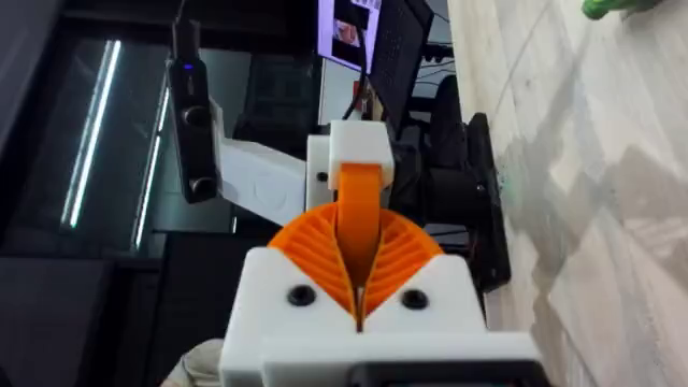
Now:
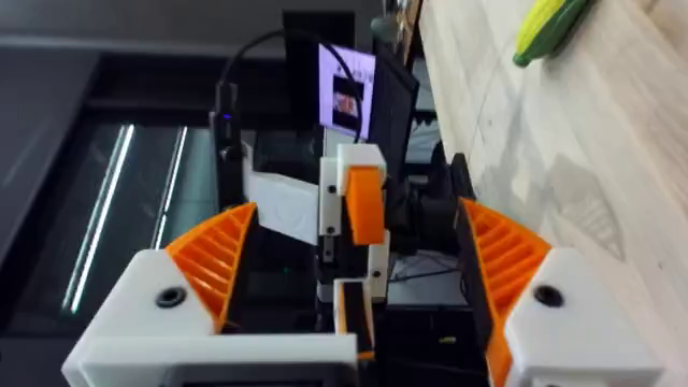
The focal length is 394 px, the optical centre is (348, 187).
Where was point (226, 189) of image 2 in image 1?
[191, 157]
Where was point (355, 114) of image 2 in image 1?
[357, 45]
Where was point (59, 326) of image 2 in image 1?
[61, 243]
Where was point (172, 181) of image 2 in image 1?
[164, 103]
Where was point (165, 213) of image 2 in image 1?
[158, 133]
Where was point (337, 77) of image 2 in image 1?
[338, 1]
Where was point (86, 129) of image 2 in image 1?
[68, 42]
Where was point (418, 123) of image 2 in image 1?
[428, 60]
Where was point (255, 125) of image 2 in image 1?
[250, 47]
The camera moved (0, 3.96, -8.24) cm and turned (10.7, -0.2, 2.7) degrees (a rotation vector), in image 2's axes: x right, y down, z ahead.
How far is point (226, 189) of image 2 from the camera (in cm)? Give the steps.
In image 1: (191, 157)
Lens distortion: small
Without the rotation = (191, 157) rotated by (-10.7, 0.2, -2.7) degrees = (192, 238)
Parallax in y = 238 - 189 = 49 px
Pixels from centre = 238 - 187 = 51 px
Depth = (focal length * move down - pixels from centre * move ahead) / parallax = (394 * 3.96 - 51 * (-8.24)) / 49 = (1560.24 - (-420.24)) / 49 = 1980.48 / 49 = 40.4 cm
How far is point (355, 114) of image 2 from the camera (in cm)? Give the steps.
In image 1: (357, 45)
Lens distortion: small
Without the rotation = (357, 45) rotated by (-10.7, 0.2, -2.7) degrees = (353, 123)
Parallax in y = 123 - 114 = 9 px, too small to triangulate
Estimated depth ≈ 126.6 cm
